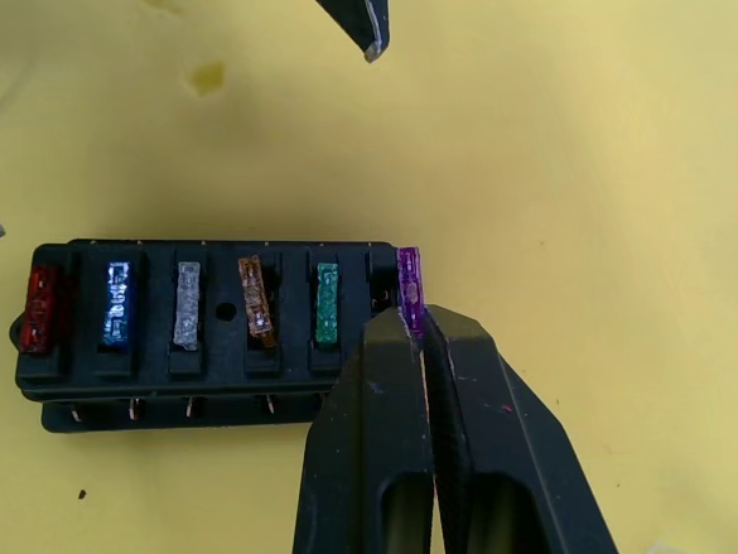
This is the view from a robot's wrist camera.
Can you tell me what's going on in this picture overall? A dark gripper reaches in from the bottom, with a small purple fuse at its tips. Beside it is a black holder with a row of red, blue, grey, orange-brown and green fuses. It all sits on a yellowish surface with a few marks and specks.
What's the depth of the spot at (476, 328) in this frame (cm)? 8.4 centimeters
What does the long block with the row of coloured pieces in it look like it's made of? It looks like it's made of hard black plastic.
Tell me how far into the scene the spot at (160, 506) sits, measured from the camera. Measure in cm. 12.3 centimeters
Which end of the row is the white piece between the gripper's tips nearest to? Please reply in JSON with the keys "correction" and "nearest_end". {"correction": "The piece at the gripper's tips is purple, not white.", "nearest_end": "right"}
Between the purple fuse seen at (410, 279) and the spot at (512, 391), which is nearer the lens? the spot at (512, 391)
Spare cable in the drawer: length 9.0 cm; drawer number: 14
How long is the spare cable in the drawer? 9.0 cm
